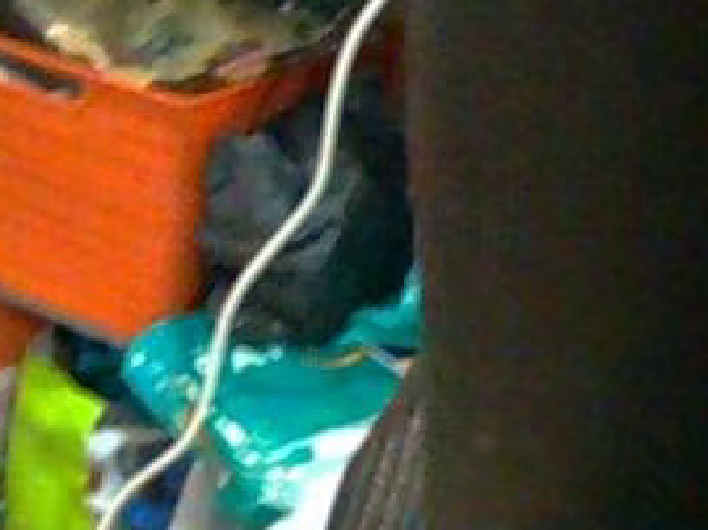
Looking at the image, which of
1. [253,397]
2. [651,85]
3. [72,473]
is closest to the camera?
[651,85]

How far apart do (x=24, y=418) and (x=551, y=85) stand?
3.124 ft

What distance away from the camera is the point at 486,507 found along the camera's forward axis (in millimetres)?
77

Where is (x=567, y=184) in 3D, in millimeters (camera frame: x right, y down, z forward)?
(13, -5, 63)

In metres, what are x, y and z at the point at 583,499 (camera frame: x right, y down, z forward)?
(0.015, 0.015, 0.071)

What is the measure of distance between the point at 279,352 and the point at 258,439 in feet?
0.272

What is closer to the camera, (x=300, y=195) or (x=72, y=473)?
(x=300, y=195)

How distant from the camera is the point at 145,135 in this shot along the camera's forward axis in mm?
753

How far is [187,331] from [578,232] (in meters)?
0.749

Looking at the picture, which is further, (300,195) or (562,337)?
(300,195)

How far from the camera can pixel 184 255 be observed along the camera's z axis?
0.793 meters

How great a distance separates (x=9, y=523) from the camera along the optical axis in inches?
39.93

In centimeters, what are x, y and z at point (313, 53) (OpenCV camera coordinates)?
(-3.0, -16.6, 84.5)

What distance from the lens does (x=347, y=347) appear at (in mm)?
804

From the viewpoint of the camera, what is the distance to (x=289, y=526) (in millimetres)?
695

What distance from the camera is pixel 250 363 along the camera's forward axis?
77.8 centimetres

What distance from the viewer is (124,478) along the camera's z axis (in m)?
0.942

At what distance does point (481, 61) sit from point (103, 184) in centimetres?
74.8

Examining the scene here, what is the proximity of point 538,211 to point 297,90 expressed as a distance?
76.6cm

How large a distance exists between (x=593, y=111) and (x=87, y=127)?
745mm

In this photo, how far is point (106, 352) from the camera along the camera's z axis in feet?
3.118

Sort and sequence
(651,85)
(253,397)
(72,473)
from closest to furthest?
(651,85), (253,397), (72,473)

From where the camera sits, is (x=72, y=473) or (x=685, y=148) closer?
(x=685, y=148)
